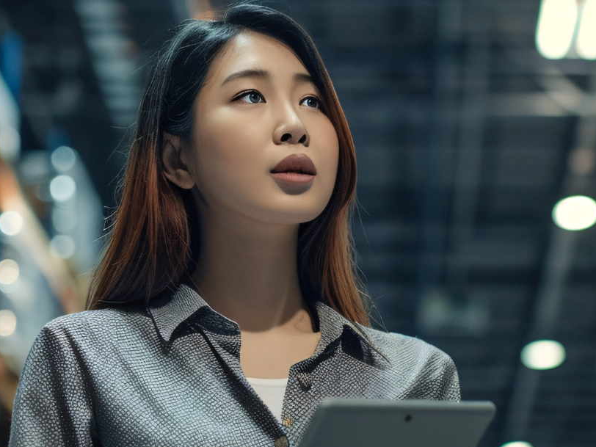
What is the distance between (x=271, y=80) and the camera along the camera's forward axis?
1.91 metres

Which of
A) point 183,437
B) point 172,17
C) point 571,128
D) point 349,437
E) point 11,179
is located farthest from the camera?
point 571,128

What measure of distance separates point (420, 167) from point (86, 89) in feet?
13.2

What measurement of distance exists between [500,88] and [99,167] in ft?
14.5

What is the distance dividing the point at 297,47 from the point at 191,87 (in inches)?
7.3

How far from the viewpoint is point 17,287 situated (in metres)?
9.03

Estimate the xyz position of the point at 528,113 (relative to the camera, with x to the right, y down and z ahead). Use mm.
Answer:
(2226, -1066, 12389)

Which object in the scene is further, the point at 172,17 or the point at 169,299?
the point at 172,17

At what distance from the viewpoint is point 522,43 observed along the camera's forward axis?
40.0 feet

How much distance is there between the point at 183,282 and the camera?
76.4 inches

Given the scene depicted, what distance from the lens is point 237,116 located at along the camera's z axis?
6.13 ft

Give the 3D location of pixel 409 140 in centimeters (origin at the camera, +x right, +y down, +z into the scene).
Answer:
(123, -92, 1412)

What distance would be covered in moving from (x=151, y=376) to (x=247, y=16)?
0.62 m

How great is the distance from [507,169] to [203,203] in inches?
507

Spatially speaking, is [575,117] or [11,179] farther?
[575,117]

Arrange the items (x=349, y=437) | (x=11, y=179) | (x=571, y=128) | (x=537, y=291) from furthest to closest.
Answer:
(x=537, y=291) > (x=571, y=128) > (x=11, y=179) > (x=349, y=437)

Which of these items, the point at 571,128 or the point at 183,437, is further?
the point at 571,128

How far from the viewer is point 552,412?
2098cm

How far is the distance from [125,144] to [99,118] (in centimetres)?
1068

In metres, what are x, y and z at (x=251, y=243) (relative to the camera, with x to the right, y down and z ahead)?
(-0.07, 0.03, 1.92)

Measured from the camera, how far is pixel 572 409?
2100 cm

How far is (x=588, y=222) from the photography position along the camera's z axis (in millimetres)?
14783

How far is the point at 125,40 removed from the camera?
1156cm
